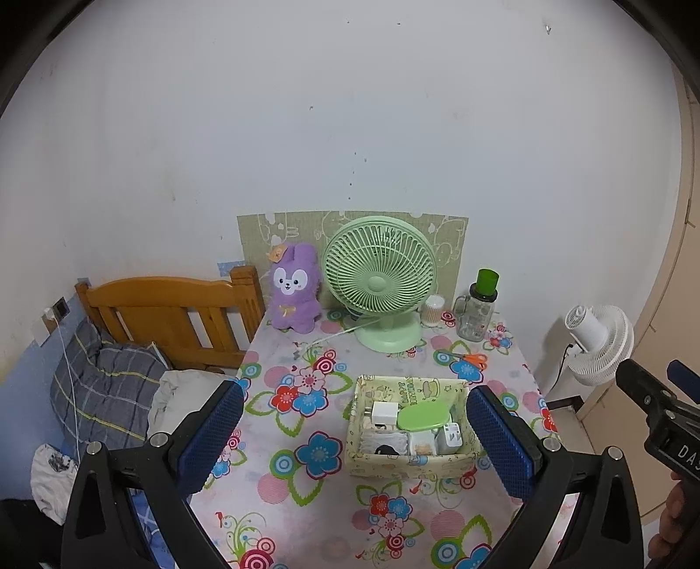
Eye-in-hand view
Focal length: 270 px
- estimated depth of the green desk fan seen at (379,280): 474 mm.
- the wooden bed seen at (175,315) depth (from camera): 779 mm.
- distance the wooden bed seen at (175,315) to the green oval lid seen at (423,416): 828 mm.
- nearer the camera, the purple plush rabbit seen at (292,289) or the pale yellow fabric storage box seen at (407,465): The pale yellow fabric storage box.
